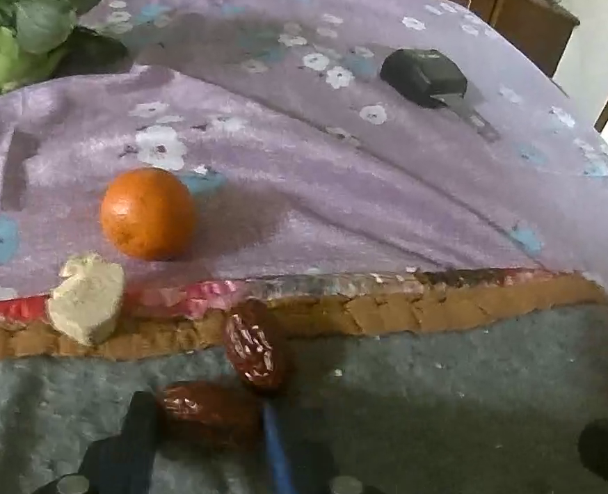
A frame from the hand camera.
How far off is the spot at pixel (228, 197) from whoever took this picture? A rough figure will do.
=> ~177 millimetres
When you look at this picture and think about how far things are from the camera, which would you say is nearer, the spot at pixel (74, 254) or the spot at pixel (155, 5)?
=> the spot at pixel (74, 254)
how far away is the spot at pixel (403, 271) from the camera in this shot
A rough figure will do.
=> ~166 millimetres
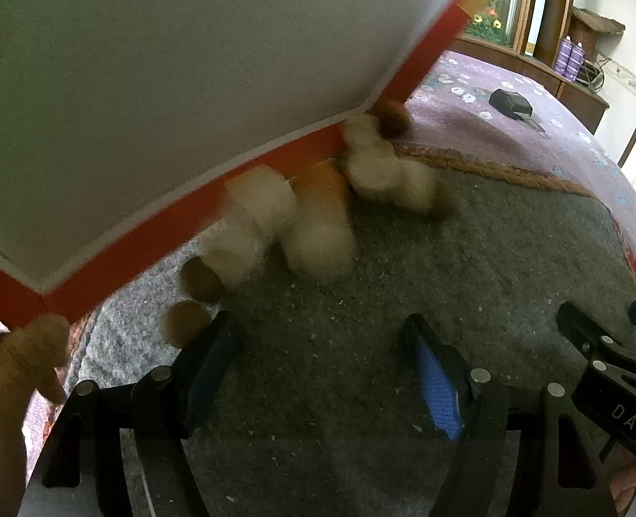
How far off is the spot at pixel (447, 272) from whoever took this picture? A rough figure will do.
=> ~135 millimetres
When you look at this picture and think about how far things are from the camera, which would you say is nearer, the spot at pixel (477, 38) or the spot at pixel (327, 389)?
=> the spot at pixel (327, 389)
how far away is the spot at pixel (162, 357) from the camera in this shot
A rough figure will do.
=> ~108 millimetres
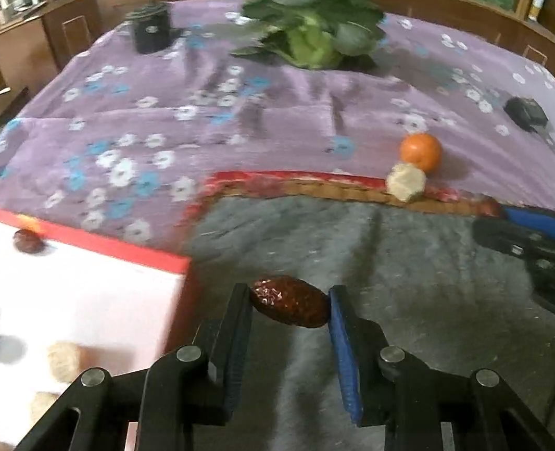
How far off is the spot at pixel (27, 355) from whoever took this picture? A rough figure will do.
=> ~141 millimetres
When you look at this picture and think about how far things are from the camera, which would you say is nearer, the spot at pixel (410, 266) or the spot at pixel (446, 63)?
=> the spot at pixel (410, 266)
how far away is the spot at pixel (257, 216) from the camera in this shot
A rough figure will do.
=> ~202 millimetres
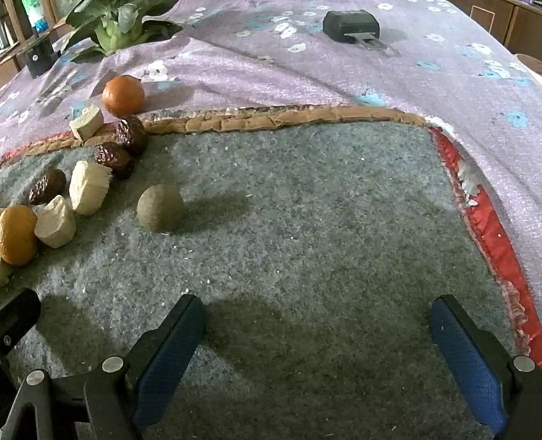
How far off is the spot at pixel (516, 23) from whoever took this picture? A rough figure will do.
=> ~740 millimetres
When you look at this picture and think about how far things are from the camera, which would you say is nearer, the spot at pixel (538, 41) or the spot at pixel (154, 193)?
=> the spot at pixel (154, 193)
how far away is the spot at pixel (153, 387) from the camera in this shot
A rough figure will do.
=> ~70 millimetres
